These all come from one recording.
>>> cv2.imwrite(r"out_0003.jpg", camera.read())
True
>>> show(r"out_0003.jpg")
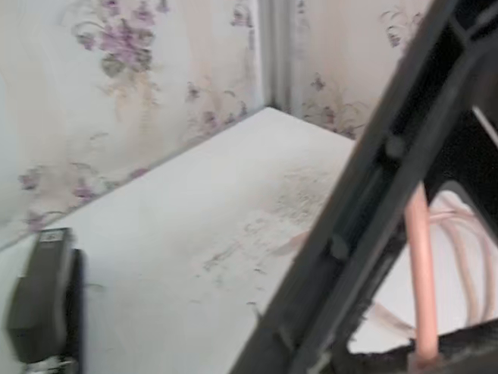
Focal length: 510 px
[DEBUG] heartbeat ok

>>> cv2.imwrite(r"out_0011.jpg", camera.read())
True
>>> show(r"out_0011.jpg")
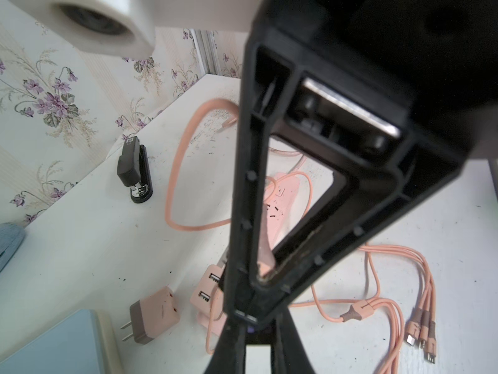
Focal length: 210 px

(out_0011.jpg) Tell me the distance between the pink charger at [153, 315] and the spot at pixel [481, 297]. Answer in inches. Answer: About 15.2 in
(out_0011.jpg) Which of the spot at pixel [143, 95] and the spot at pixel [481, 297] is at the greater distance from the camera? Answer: The spot at pixel [143, 95]
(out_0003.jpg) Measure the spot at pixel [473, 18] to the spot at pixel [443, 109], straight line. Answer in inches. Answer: About 0.4 in
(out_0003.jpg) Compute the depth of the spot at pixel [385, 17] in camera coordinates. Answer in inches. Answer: About 26.5 in
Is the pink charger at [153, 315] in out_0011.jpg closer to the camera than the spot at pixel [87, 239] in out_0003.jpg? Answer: Yes
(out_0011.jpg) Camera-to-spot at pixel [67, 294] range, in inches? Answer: About 12.0 in
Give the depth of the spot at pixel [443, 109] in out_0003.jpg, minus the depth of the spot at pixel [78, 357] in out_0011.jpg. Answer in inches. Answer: -6.5 in
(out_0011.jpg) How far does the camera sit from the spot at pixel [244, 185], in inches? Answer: About 2.4 in
